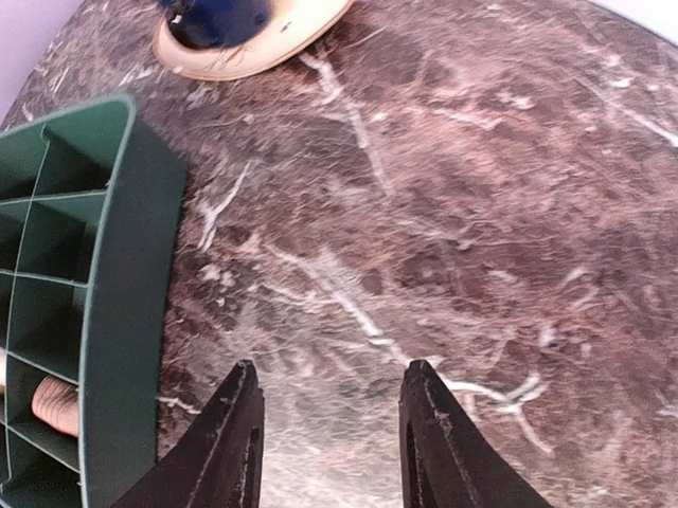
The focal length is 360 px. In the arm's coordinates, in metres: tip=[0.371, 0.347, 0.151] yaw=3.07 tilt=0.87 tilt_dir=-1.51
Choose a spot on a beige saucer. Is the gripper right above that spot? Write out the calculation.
Beige saucer: pixel (300, 21)
Going straight down, the gripper lands at: (368, 362)
Error right in the image ≈ -0.046 m
Error up in the image ≈ 0.270 m
Image right, in the arm's axes = (cos(yaw), sin(yaw)) = (cos(3.07), sin(3.07)) = (-0.997, 0.072)
Image up, in the arm's axes = (-sin(yaw), cos(yaw)) = (-0.072, -0.997)
Move = error right × image right + error up × image up = -0.046 × (-0.997, 0.072) + 0.270 × (-0.072, -0.997) = (0.026, -0.273) m
Goal = tip + move = (0.371, 0.347) + (0.026, -0.273) = (0.397, 0.074) m
Length of the move = √(0.026² + (-0.273)²) = 0.274 m
Lined up (within 0.02 m)? 0.274 ≥ 0.02, so no
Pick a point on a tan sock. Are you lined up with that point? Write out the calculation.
Tan sock: pixel (55, 399)
Going straight down, the gripper lands at: (368, 362)
Error right in the image ≈ -0.220 m
Error up in the image ≈ -0.044 m
Image right, in the arm's axes = (cos(yaw), sin(yaw)) = (cos(3.07), sin(3.07)) = (-0.997, 0.072)
Image up, in the arm's axes = (-sin(yaw), cos(yaw)) = (-0.072, -0.997)
Move = error right × image right + error up × image up = -0.220 × (-0.997, 0.072) + (-0.044) × (-0.072, -0.997) = (0.223, 0.028) m
Goal = tip + move = (0.371, 0.347) + (0.223, 0.028) = (0.594, 0.375) m
Length of the move = √(0.223² + 0.028²) = 0.225 m
Lined up (within 0.02 m)? 0.225 ≥ 0.02, so no
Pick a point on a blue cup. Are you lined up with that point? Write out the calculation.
Blue cup: pixel (201, 23)
Going straight down, the gripper lands at: (368, 362)
Error right in the image ≈ -0.112 m
Error up in the image ≈ 0.238 m
Image right, in the arm's axes = (cos(yaw), sin(yaw)) = (cos(3.07), sin(3.07)) = (-0.997, 0.072)
Image up, in the arm's axes = (-sin(yaw), cos(yaw)) = (-0.072, -0.997)
Move = error right × image right + error up × image up = -0.112 × (-0.997, 0.072) + 0.238 × (-0.072, -0.997) = (0.095, -0.245) m
Goal = tip + move = (0.371, 0.347) + (0.095, -0.245) = (0.466, 0.102) m
Length of the move = √(0.095² + (-0.245)²) = 0.263 m
Lined up (within 0.02 m)? 0.263 ≥ 0.02, so no
